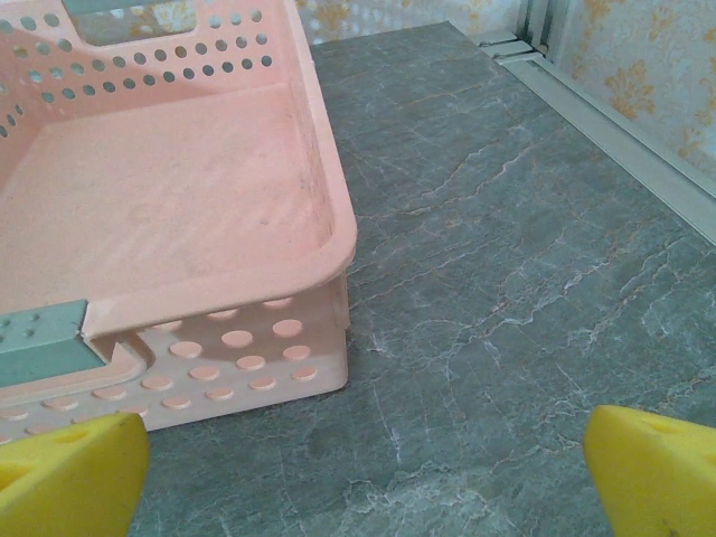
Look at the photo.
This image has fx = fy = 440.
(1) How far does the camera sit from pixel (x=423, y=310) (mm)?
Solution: about 194mm
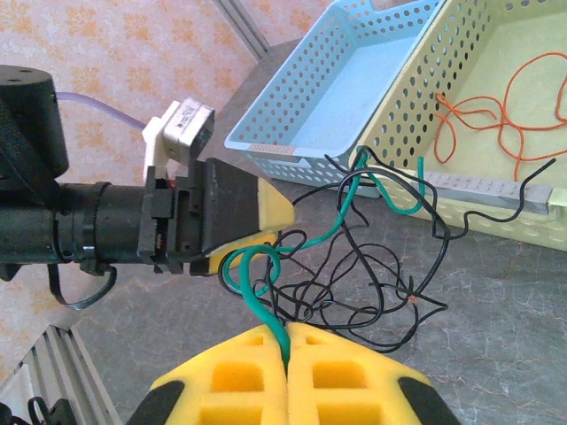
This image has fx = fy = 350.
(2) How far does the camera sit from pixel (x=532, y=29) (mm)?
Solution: about 360mm
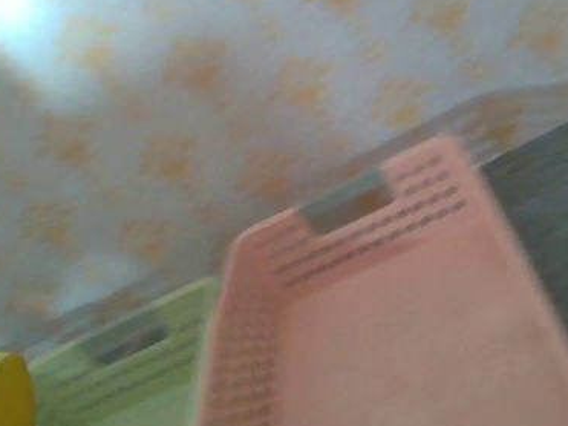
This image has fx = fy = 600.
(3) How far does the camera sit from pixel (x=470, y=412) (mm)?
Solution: about 368mm
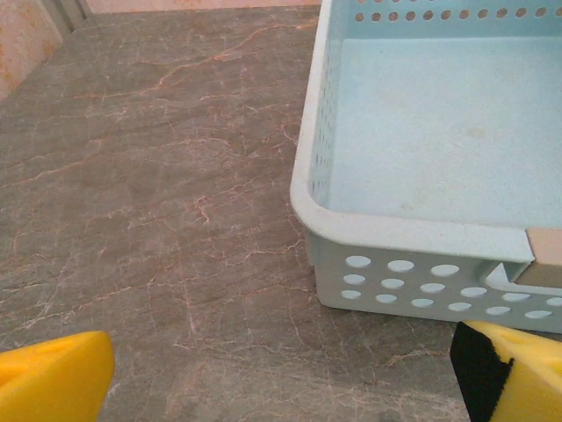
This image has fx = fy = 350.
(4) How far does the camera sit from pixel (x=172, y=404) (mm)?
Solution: about 149mm
